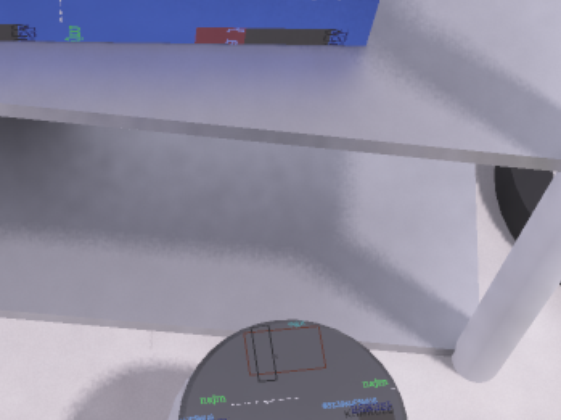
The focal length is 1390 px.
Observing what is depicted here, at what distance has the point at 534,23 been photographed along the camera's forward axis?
43.8cm

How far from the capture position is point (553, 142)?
0.42 meters

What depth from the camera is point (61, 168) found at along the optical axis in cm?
56.4

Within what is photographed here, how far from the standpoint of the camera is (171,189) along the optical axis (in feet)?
1.86
